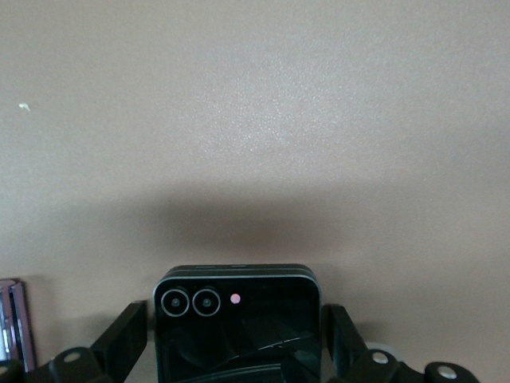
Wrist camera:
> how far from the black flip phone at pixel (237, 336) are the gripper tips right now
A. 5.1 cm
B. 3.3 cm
B
